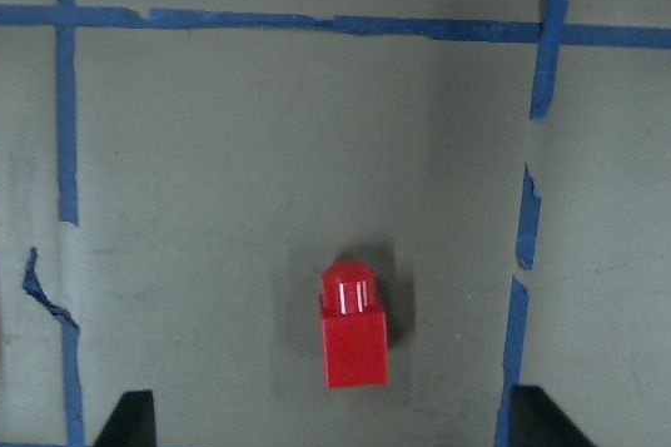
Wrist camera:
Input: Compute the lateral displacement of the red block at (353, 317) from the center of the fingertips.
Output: 20 mm to the right
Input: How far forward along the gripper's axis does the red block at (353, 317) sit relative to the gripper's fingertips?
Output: 118 mm
